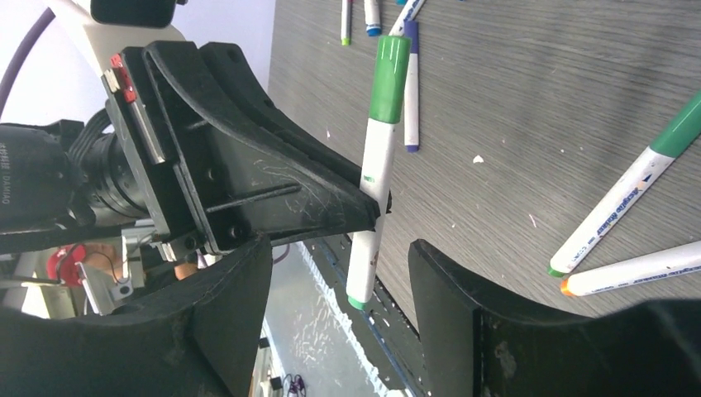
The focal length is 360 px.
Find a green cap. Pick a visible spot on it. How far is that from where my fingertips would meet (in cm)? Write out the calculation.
Where the fingertips would meet: pixel (339, 246), depth ≈ 14.9 cm
Green cap: pixel (393, 45), depth ≈ 12.4 cm
Ahead = object depth - fingertip depth = 12.4 - 14.9 = -2.5 cm
Right of the fingertips ≈ 1.9 cm
Down from the fingertips ≈ -7.2 cm
Straight-line distance = √(ahead² + right² + down²) = √((-2.5)² + 1.9² + (-7.2)²) = 7.9 cm
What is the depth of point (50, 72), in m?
0.658
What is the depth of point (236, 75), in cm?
17.8
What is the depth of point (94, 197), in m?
0.203
